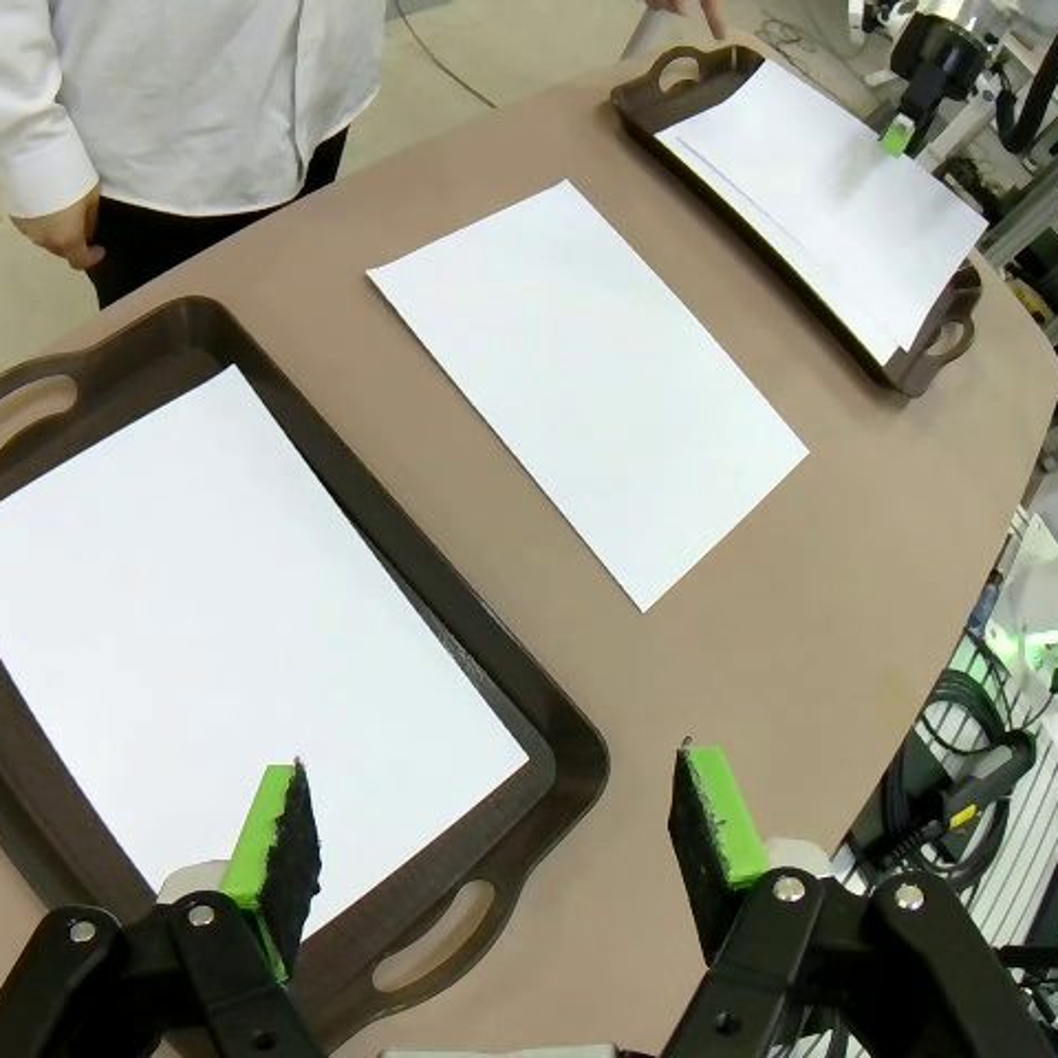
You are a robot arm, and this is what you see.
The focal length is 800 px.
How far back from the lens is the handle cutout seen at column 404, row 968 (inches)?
I'd say 15.3 in.
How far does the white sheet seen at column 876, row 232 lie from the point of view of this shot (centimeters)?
I'd say 70.5 cm.
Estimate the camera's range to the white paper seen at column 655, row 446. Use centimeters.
54.3 cm.
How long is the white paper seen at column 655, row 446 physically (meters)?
Maybe 0.293 m.
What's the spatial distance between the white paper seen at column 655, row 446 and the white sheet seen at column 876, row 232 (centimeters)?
approx 42.3 cm
